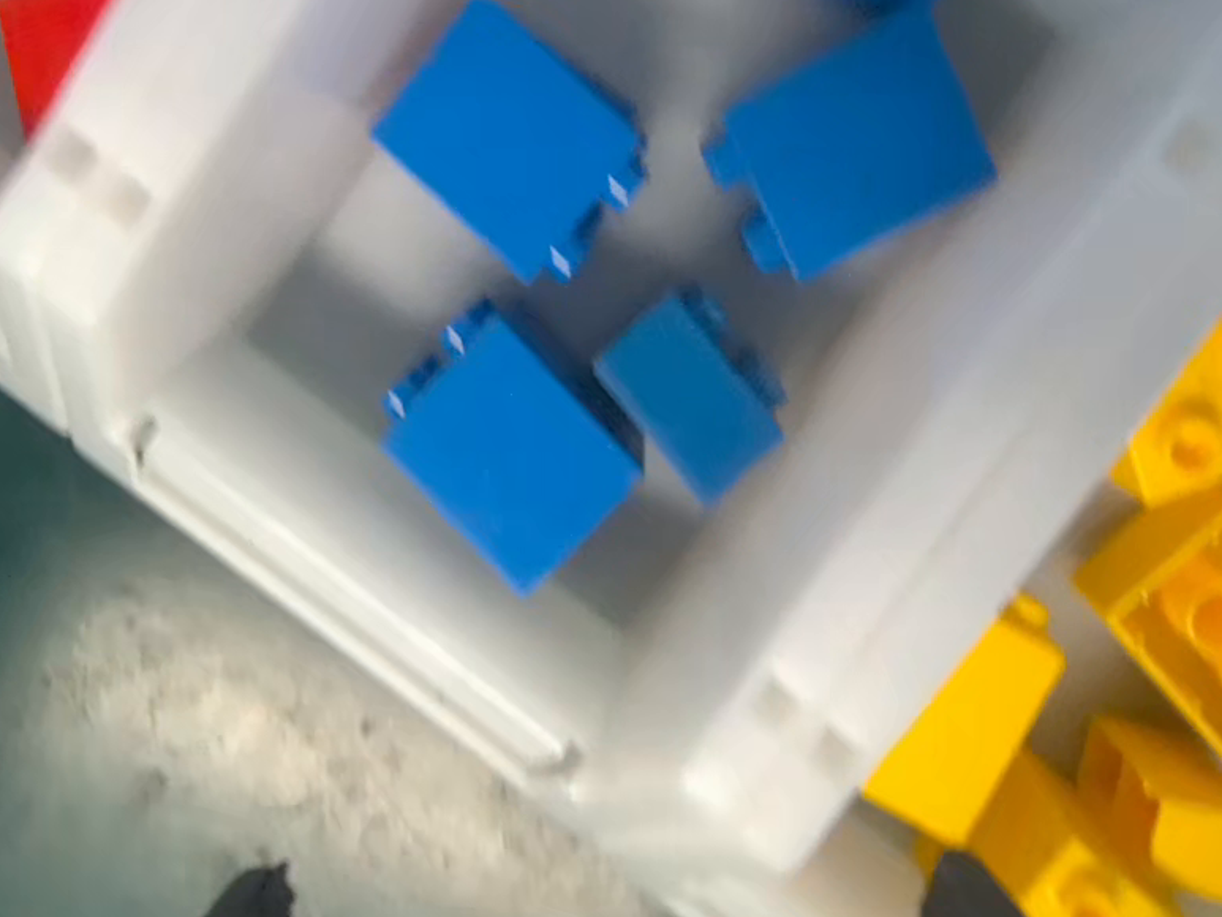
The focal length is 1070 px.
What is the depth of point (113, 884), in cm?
24.5
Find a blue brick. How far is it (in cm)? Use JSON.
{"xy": [688, 383], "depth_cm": 19.0}
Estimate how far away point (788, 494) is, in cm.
18.3
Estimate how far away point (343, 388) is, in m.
0.22
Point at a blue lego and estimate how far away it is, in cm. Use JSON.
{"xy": [498, 127], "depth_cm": 19.2}
